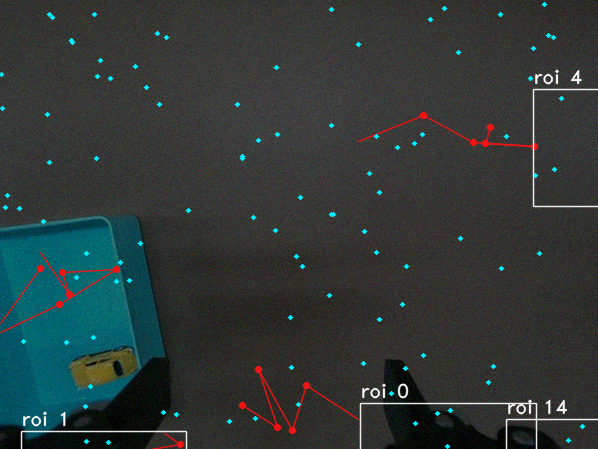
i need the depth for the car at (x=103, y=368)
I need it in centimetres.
55.8

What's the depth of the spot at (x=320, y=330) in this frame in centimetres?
60.1

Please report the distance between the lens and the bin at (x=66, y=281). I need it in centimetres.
57.9

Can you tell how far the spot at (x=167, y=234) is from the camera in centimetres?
57.1

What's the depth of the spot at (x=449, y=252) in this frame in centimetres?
58.2

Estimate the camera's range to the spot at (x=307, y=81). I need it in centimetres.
53.6

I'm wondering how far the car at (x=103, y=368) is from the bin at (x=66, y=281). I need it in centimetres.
15.2

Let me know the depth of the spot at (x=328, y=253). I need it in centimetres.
58.0

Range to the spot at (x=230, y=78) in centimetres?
53.4

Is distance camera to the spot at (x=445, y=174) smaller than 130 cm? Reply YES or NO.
YES

